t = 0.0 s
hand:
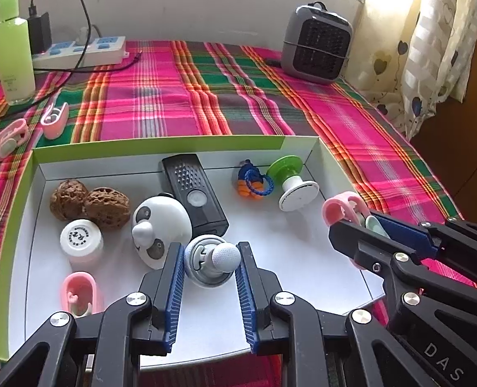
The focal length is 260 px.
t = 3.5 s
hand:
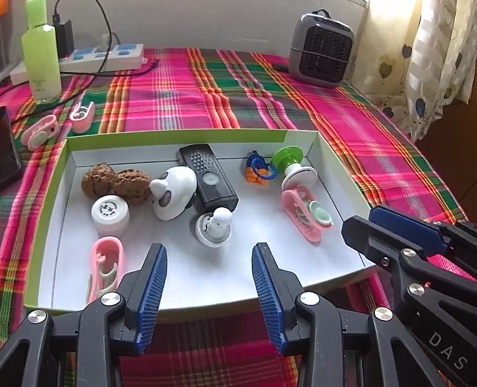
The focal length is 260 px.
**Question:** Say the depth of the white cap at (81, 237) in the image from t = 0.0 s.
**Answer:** It's about 12.6 centimetres away.

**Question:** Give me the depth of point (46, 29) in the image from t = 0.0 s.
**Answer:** That's 25.0 centimetres.

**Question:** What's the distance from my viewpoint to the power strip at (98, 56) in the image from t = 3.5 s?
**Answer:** It's roughly 32.6 centimetres from the lens.

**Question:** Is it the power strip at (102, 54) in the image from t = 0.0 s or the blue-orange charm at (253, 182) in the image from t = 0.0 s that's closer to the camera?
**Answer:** The blue-orange charm is in front.

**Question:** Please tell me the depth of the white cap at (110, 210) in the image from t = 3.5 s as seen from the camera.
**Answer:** Maybe 15.8 centimetres.

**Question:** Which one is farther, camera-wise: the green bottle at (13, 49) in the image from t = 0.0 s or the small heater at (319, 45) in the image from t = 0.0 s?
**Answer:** The small heater, by depth.

